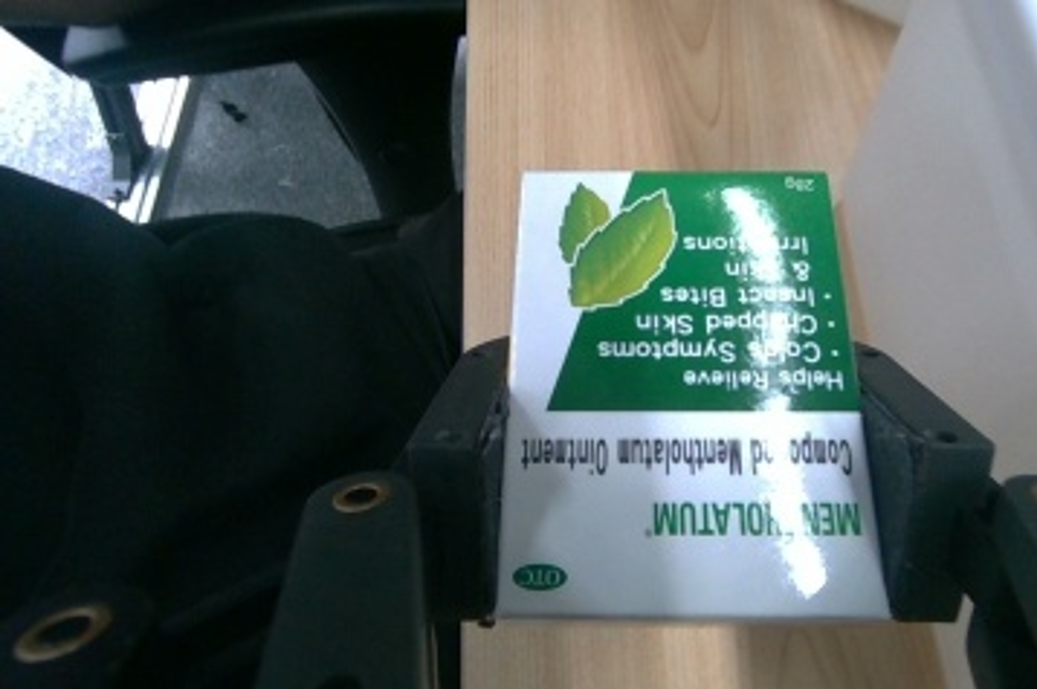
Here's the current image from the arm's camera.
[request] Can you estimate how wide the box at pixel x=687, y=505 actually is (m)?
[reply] It's about 0.048 m across.
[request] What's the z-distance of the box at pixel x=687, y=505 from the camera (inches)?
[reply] I'd say 3.3 in.
